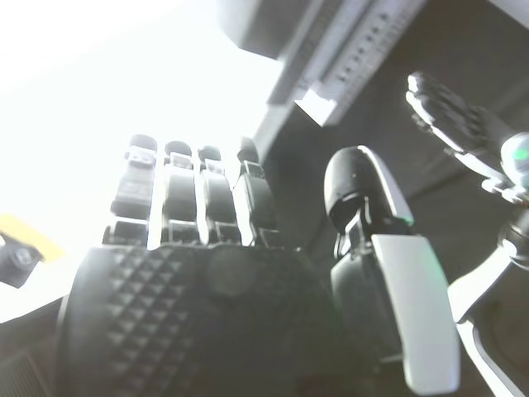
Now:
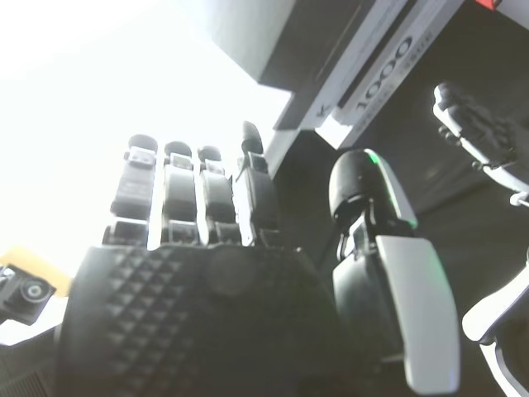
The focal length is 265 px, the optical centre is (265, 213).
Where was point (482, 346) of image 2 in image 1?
[459, 325]
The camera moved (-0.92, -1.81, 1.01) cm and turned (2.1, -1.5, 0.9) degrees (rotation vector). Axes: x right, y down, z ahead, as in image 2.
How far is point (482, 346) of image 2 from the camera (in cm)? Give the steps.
In image 1: (459, 325)
Lens distortion: too large to triangulate
Depth ≈ 43.7 cm
